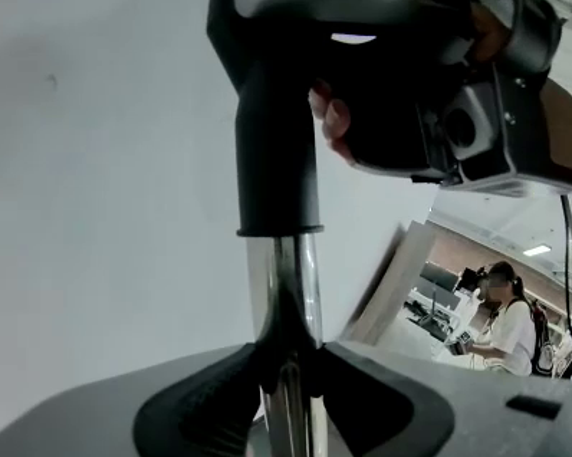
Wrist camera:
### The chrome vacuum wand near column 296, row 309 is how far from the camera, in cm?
Approximately 9.9 cm.

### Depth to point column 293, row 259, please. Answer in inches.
Approximately 4.0 in.

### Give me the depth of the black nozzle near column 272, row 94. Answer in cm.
Approximately 10.3 cm.

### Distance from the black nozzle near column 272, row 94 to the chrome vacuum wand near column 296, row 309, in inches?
Approximately 4.3 in.

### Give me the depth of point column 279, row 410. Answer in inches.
Approximately 3.7 in.

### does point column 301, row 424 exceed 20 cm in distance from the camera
No.

